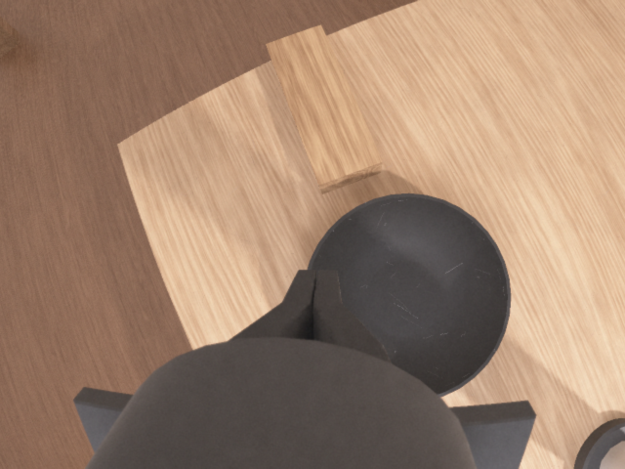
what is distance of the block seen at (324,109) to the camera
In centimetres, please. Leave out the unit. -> 35.6
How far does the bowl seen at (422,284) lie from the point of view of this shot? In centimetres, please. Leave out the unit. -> 34.8
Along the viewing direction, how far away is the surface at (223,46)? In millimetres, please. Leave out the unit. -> 1324
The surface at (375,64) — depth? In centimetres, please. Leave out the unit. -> 39.0
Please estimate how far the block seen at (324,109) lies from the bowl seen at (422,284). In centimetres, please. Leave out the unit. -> 17.2
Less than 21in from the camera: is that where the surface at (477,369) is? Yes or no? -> yes
